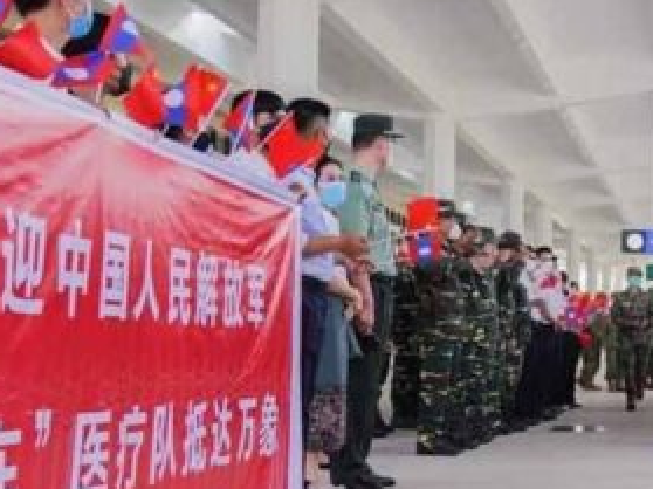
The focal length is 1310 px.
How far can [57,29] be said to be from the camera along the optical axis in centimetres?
400

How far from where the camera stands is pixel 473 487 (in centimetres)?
674

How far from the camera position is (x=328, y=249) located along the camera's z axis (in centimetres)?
530

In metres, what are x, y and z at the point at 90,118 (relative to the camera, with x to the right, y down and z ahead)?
(-0.62, -0.33, 3.61)

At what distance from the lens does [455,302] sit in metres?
8.62

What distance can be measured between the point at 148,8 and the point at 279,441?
10.6 metres

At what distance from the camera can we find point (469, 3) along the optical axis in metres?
16.4

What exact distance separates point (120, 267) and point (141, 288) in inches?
5.6

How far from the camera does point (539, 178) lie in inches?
1137

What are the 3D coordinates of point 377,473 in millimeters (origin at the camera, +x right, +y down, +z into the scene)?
(289, 1282, 7336)

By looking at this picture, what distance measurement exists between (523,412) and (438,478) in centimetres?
549

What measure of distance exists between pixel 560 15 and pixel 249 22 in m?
4.48

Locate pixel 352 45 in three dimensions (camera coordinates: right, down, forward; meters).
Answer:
(0.35, -2.61, 17.31)

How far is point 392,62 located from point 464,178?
1339 centimetres

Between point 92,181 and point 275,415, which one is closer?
point 92,181

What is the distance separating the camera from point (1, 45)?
3574mm

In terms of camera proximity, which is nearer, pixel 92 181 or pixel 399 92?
pixel 92 181

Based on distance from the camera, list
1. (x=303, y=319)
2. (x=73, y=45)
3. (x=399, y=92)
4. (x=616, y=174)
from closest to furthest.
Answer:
(x=73, y=45)
(x=303, y=319)
(x=399, y=92)
(x=616, y=174)

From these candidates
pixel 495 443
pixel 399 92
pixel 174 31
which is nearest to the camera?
pixel 495 443

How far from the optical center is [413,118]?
65.7 feet

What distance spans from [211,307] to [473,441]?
5.42 meters

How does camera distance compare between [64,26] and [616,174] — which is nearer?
[64,26]

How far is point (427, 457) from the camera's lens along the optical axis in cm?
871
